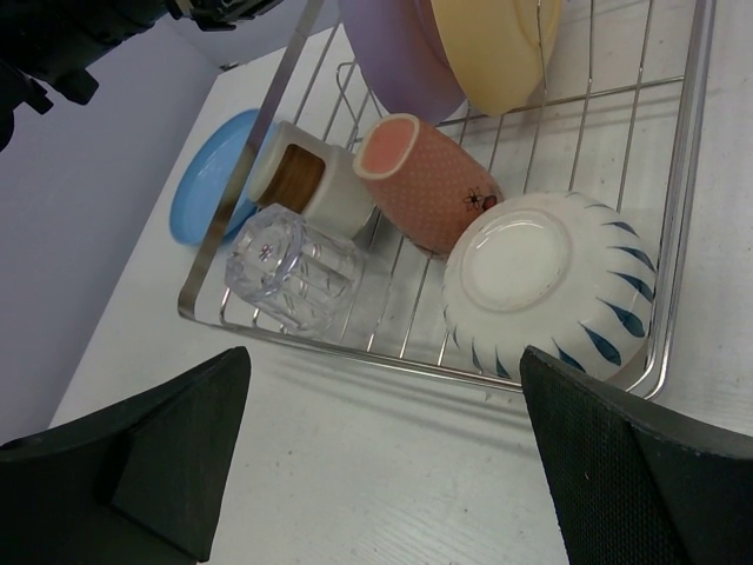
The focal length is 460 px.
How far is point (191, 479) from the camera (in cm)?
10.5
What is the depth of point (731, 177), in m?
0.25
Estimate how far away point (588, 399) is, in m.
0.10
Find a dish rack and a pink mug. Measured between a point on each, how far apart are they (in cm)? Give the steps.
Dish rack: at (600, 134), depth ≈ 31.1 cm
Pink mug: at (427, 185), depth ≈ 25.2 cm
Difference across the image ≈ 13.2 cm
Depth difference = 31.1 − 25.2 = 5.9 cm
Straight-line distance = √(difference across the image² + depth difference²) = √(13.2² + 5.9²) = 14.5 cm
